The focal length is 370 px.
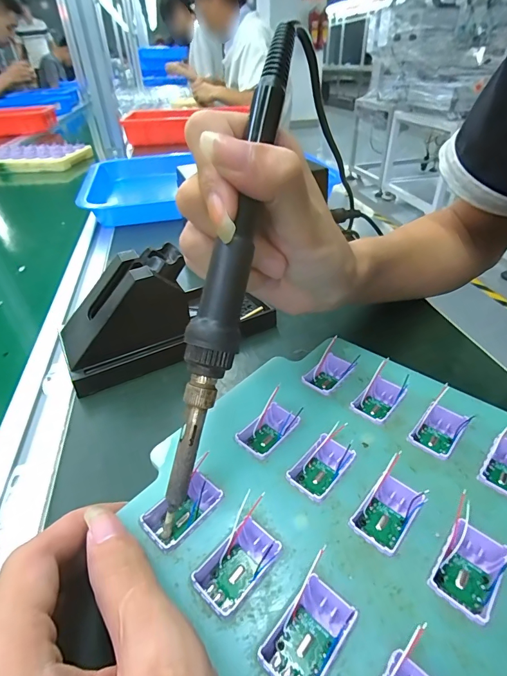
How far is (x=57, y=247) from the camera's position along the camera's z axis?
3.522 ft

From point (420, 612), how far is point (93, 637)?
0.13 meters

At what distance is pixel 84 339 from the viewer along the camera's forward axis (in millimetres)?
252

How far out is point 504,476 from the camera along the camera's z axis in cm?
17.2

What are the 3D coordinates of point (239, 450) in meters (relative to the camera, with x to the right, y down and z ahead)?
(-0.007, 0.055, 0.180)

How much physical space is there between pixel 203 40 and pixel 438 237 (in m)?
2.48

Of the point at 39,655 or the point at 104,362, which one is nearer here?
the point at 39,655

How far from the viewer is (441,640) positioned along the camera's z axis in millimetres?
118

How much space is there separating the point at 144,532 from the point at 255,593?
50 millimetres

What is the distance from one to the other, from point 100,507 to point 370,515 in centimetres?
11.3

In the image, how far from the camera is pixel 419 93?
7.226 feet

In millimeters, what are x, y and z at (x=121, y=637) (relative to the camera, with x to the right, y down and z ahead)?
(-37, 83, 103)

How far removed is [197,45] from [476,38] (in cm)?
156.3

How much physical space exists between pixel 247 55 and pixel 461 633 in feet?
5.43

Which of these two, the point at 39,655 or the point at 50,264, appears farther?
the point at 50,264

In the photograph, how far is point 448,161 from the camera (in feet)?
0.99

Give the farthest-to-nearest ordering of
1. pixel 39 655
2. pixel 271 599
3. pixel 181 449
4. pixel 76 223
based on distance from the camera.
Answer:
pixel 76 223, pixel 181 449, pixel 271 599, pixel 39 655

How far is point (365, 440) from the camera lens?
7.16 inches

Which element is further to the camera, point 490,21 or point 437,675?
point 490,21

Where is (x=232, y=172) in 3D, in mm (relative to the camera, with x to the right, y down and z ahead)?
(-8, -61, 137)

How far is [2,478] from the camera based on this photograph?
207 millimetres

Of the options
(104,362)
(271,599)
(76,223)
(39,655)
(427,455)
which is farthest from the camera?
(76,223)

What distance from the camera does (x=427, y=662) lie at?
4.50 inches
